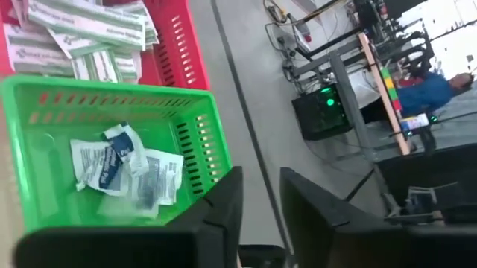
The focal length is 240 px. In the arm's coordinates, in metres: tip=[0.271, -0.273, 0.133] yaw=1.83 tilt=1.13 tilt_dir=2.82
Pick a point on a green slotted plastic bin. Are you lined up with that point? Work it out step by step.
Green slotted plastic bin: pixel (60, 110)
Where the gripper would land if lowered vertically: (116, 213)
Error right in the picture ≈ -0.063 m
Error up in the picture ≈ 0.055 m
Picture right, in the arm's axes = (cos(yaw), sin(yaw)) = (cos(1.83), sin(1.83)) = (-0.256, 0.967)
Picture up, in the arm's axes = (-sin(yaw), cos(yaw)) = (-0.967, -0.256)
Move = error right · picture right + error up · picture up = -0.063 · (-0.256, 0.967) + 0.055 · (-0.967, -0.256) = (-0.037, -0.075) m
Target = tip + move = (0.271, -0.273) + (-0.037, -0.075) = (0.234, -0.348) m
Length of the move = √((-0.037)² + (-0.075)²) = 0.084 m
Lined up (within 0.02 m)? 0.084 ≥ 0.02, so no
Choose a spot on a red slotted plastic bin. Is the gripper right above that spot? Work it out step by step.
Red slotted plastic bin: pixel (173, 63)
Where the gripper would land if lowered vertically: (116, 213)
Error right in the picture ≈ 0.012 m
Error up in the picture ≈ 0.153 m
Picture right, in the arm's axes = (cos(yaw), sin(yaw)) = (cos(1.83), sin(1.83)) = (-0.256, 0.967)
Picture up, in the arm's axes = (-sin(yaw), cos(yaw)) = (-0.967, -0.256)
Move = error right · picture right + error up · picture up = 0.012 · (-0.256, 0.967) + 0.153 · (-0.967, -0.256) = (-0.151, -0.028) m
Target = tip + move = (0.271, -0.273) + (-0.151, -0.028) = (0.120, -0.301) m
Length of the move = √((-0.151)² + (-0.028)²) = 0.154 m
Lined up (within 0.02 m)? 0.154 ≥ 0.02, so no
